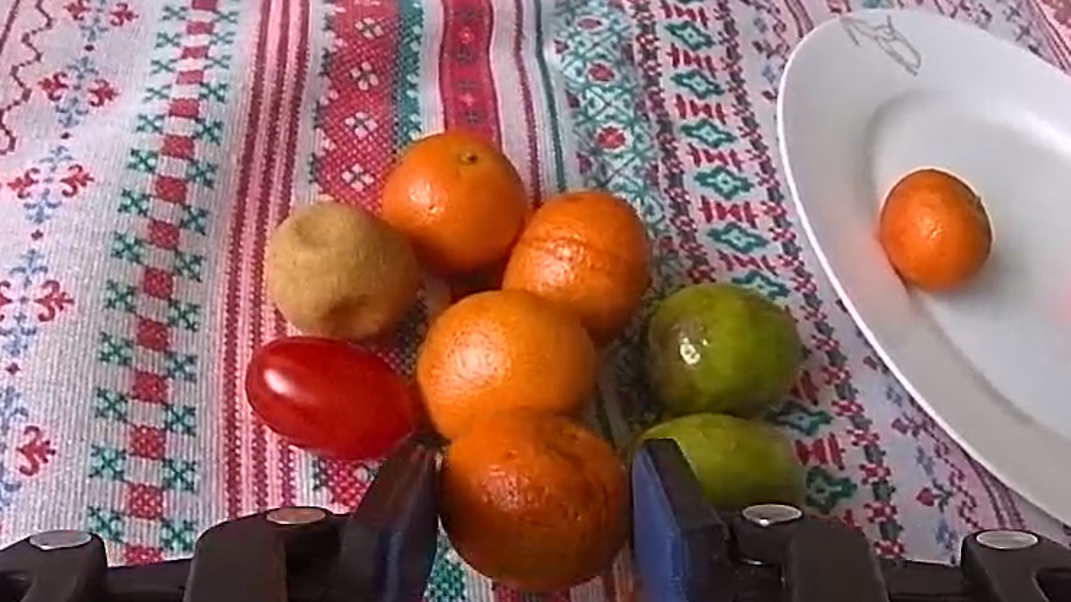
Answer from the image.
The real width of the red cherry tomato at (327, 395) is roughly 2 cm.
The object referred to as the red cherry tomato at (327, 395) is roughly 3 cm long.
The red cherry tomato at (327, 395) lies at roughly 18 cm from the camera.
